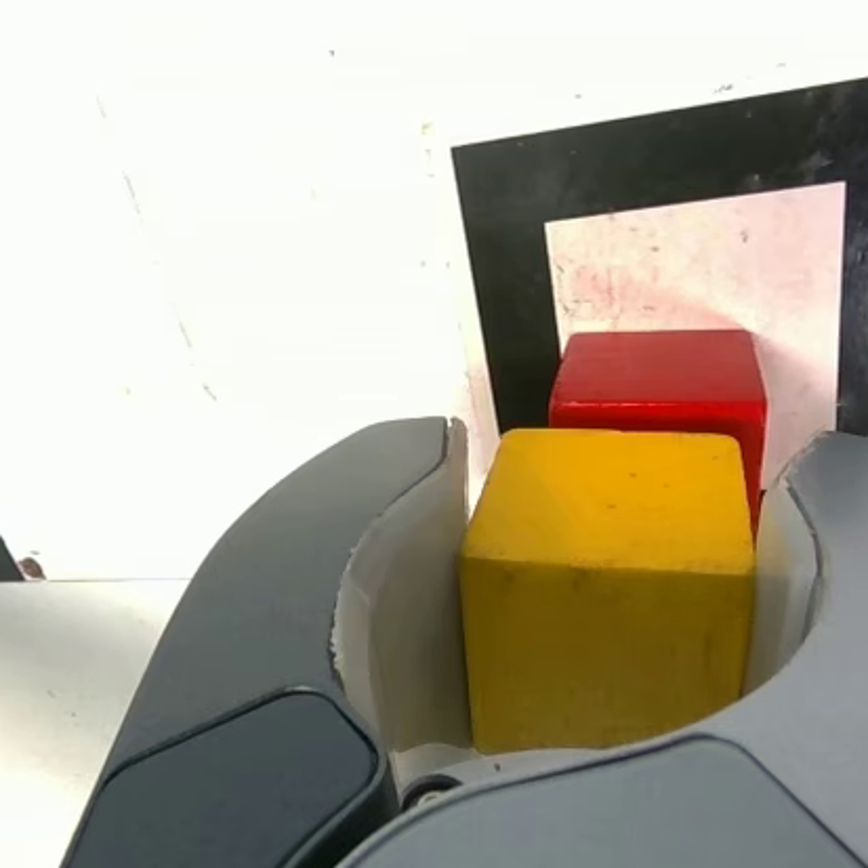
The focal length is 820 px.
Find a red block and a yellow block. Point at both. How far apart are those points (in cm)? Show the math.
Red block: pixel (694, 383), depth: about 16.0 cm
Yellow block: pixel (606, 558), depth: about 11.2 cm
Gap in the image plane: about 4.0 cm
Depth gap = 16.0 - 11.2 = 4.8 cm
Distance = sqrt(gap in the image plane^2 + depth gap^2) = sqrt(4.0^2 + 4.8^2) = 6.2 cm
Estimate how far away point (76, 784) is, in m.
0.328
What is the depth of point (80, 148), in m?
0.193
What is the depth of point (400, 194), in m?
0.183
